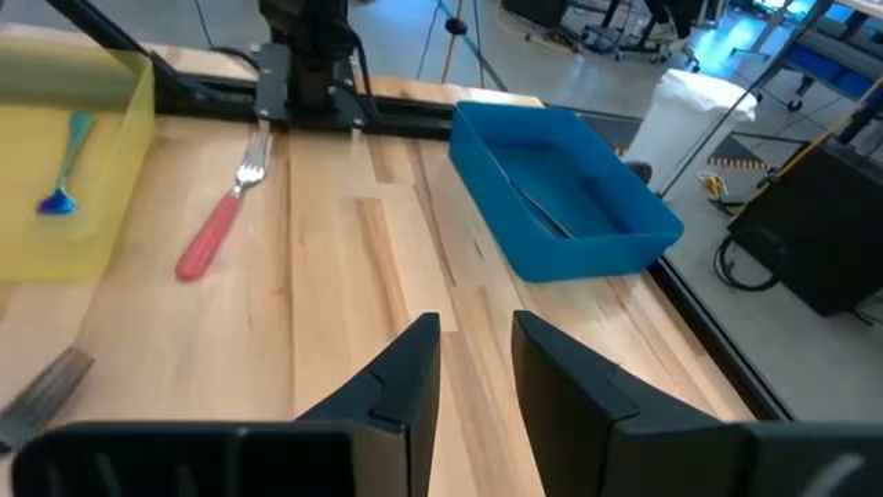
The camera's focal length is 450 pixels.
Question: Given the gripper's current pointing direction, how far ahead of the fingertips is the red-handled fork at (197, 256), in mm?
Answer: Around 243 millimeters to go.

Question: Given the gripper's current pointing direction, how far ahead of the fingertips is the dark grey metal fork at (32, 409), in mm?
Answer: Around 111 millimeters to go.

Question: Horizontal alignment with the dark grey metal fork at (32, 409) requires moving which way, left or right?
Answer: I'm going with left.

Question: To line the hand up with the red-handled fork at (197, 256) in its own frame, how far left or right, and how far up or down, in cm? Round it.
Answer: To center the red-handled fork at (197, 256) on the tool axis, the gripper moves 21 centimeters to the left and 8 centimeters down.

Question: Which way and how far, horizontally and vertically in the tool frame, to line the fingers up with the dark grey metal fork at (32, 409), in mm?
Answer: Move 244 millimeters to the left and 119 millimeters down.

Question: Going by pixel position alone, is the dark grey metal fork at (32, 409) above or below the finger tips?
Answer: In the image, the dark grey metal fork at (32, 409) is below the finger tips.

